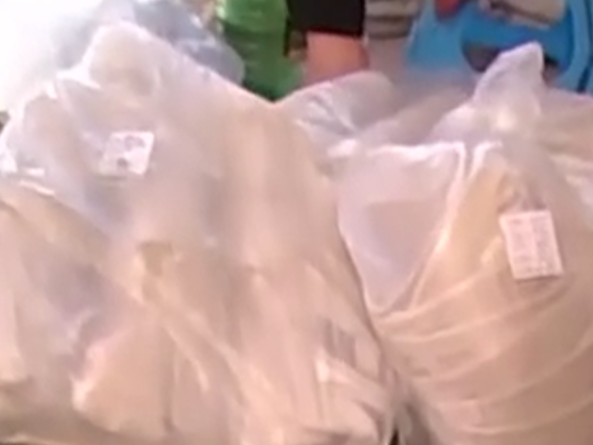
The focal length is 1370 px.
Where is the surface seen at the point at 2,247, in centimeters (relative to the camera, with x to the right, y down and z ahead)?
(-25.3, 2.2, 116.4)

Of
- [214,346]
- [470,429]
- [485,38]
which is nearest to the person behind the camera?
[470,429]

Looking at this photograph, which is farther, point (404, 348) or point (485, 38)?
point (485, 38)

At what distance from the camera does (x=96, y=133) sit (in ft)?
4.13

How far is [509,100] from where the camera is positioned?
1.22m

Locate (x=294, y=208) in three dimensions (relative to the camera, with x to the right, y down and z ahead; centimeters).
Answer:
(-0.2, -1.3, 124.4)

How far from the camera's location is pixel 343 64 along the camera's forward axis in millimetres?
2089

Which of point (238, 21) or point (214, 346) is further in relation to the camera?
point (238, 21)

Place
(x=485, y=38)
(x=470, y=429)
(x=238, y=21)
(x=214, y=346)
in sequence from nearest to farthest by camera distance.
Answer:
(x=470, y=429)
(x=214, y=346)
(x=238, y=21)
(x=485, y=38)

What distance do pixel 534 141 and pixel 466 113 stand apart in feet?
0.25

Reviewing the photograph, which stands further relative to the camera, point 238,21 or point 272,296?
point 238,21

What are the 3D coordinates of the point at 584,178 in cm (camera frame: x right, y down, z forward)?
(26.4, -4.0, 128.9)

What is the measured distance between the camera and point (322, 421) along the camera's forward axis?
110.3cm

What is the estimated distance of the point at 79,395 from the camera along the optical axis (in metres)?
1.11

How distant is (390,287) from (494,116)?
8.60 inches

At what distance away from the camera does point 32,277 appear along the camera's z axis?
3.736ft

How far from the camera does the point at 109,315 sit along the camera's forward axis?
1142 millimetres

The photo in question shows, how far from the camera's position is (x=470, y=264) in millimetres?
1059

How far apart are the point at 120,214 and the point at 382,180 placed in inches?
9.21

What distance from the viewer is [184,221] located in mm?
1192

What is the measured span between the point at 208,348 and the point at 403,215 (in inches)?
7.87

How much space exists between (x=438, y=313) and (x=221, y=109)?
0.32 metres

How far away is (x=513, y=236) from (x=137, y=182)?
1.136 ft
